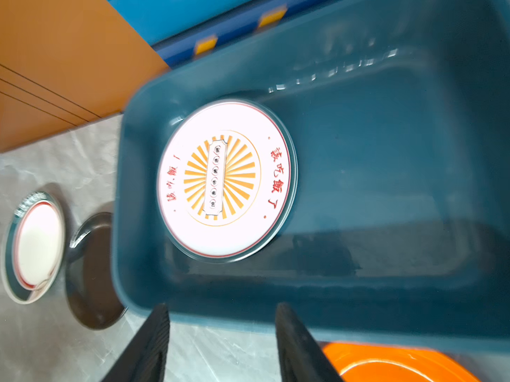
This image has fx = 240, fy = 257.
Toward the orange plate located at 388,373, does the plastic bin located at 418,248 need to move up or down in the image?
Answer: down
Are the fingertips left or right of the orange plate located at 388,373 from this viewpoint?
Answer: left
The plastic bin located at 418,248 to the left of the fingertips?
Answer: No.
